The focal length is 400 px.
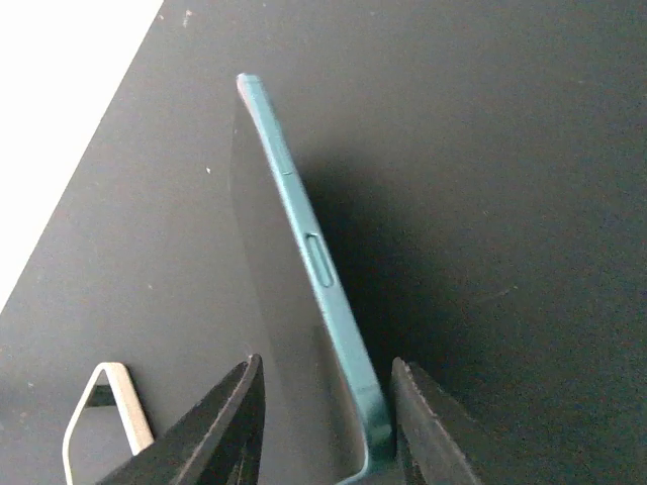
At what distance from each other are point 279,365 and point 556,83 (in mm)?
136

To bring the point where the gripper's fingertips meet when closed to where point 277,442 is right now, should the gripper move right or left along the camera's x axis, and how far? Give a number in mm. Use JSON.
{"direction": "left", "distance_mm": 19}

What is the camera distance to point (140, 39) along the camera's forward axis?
0.376m

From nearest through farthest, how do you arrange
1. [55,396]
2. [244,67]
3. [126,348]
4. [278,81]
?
1. [278,81]
2. [244,67]
3. [126,348]
4. [55,396]

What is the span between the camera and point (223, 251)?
20.8cm

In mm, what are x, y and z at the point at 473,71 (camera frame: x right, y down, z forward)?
(50, -58, 132)

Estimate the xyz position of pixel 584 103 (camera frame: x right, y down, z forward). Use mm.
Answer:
(71, -39, 107)

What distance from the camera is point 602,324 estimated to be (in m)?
0.095

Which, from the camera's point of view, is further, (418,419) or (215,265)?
(215,265)

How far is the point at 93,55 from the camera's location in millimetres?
371

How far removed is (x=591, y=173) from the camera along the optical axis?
0.103 meters

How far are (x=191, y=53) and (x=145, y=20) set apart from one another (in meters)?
0.124

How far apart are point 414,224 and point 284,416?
8.8 cm

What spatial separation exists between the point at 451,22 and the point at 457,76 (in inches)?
0.90

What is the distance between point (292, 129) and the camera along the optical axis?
7.50 inches

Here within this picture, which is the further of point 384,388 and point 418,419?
point 384,388

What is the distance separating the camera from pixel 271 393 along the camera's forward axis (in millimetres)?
162

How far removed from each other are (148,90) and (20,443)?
34.5 cm

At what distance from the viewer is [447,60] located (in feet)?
0.459

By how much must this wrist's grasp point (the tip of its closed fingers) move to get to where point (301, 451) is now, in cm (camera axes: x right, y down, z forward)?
(-0.9, 4.0, 4.5)

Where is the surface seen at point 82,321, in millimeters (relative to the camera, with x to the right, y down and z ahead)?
(-200, 63, 325)

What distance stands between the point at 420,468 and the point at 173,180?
0.239 meters

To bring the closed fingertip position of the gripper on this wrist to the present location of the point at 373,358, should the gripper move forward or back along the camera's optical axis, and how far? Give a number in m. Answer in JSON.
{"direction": "forward", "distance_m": 0.039}

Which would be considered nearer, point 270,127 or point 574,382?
point 574,382

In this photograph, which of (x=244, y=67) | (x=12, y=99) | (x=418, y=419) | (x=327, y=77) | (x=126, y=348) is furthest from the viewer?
(x=12, y=99)

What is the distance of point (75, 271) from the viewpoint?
363 millimetres

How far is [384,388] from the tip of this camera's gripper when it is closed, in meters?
0.040
